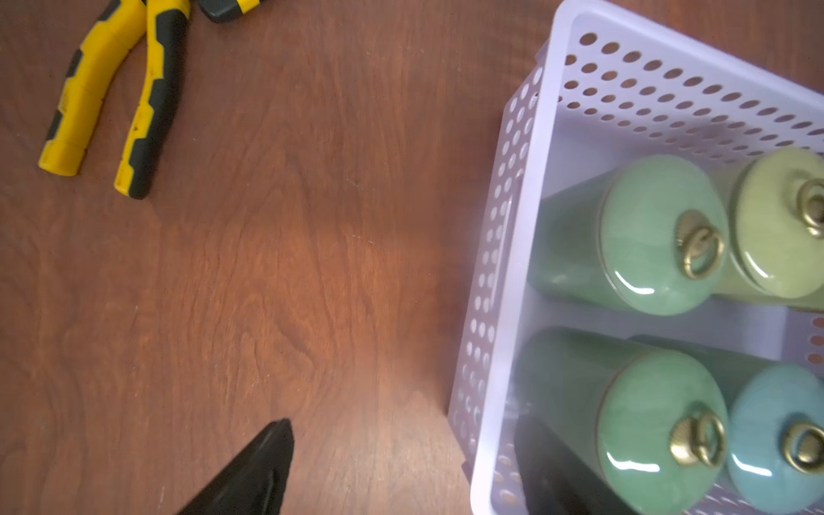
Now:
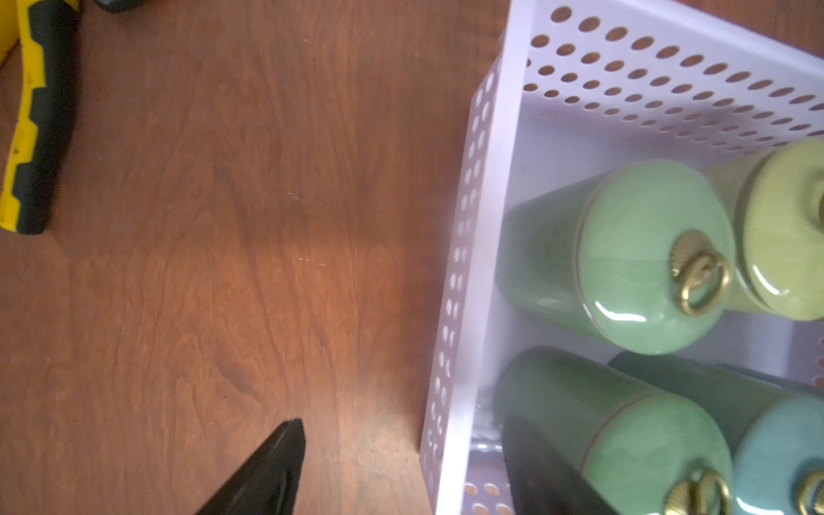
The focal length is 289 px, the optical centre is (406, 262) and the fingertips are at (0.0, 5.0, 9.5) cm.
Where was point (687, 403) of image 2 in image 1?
[688, 358]
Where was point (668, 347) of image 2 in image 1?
[676, 310]
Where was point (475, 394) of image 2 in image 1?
[512, 352]
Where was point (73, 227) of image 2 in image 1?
[167, 196]
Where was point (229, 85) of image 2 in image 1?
[303, 86]
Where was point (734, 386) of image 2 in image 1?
[731, 359]
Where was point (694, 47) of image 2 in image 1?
[695, 71]
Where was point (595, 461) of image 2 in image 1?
[608, 414]
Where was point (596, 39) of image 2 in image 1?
[615, 60]
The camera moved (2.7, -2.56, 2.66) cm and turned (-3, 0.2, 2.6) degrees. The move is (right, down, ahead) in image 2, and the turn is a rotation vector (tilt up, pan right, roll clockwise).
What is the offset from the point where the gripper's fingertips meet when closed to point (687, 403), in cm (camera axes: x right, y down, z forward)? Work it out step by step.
Same point in image 1: (688, 358)
Lens distortion: small
Without the rotation = (688, 358) rotated by (3, -0.2, -2.6) degrees = (686, 329)
Shift in y = 329 - 403 = -74 px
Pixels from centre = 329 - 262 = 67 px
Depth = (focal length · move down - pixels from centre · move ahead) / shift = (289 · (-2.56) - 67 · 2.66) / (-74) = (-739.84 - 178.22) / (-74) = -918.06 / (-74) = 12.4 cm
Right of the camera ≈ 12.1 cm
Down from the camera ≈ 5.7 cm
Offset = (right, down, depth) - fingertips = (12.1, 5.7, 12.4) - (0.0, 5.0, 9.5) = (12.1, 0.7, 2.9) cm
Would closing now pinch that exact spot? no
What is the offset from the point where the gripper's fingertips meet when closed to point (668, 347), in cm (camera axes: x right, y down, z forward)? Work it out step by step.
Same point in image 1: (676, 310)
Lens distortion: small
Without the rotation = (676, 310) rotated by (3, -0.2, -2.6) degrees = (674, 282)
Shift in y = 282 - 347 = -65 px
Pixels from centre = 282 - 262 = 20 px
Depth = (focal length · move down - pixels from centre · move ahead) / shift = (289 · (-2.56) - 20 · 2.66) / (-65) = (-739.84 - 53.2) / (-65) = -793.04 / (-65) = 12.2 cm
Right of the camera ≈ 11.1 cm
Down from the camera ≈ 3.4 cm
Offset = (right, down, depth) - fingertips = (11.1, 3.4, 12.2) - (0.0, 5.0, 9.5) = (11.1, -1.6, 2.7) cm
Would closing now pinch that exact spot? no
